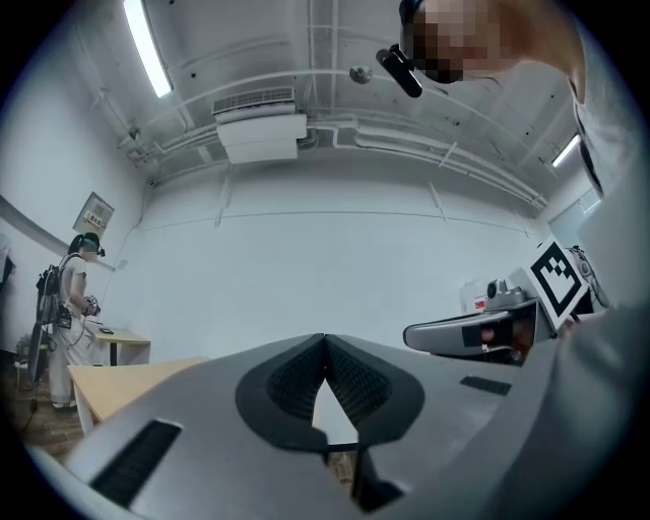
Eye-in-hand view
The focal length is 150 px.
> What's the camera's distance to point (277, 149) (m)? A rough figure will do.
1.6
> Does point (230, 233) appear closer to the camera than point (199, 285) in this picture? (yes/no)
no
> is point (318, 234) behind point (333, 167) depth-wise
(yes/no)
no
> More than 0.9m between the camera and point (287, 142)? (yes/no)
yes
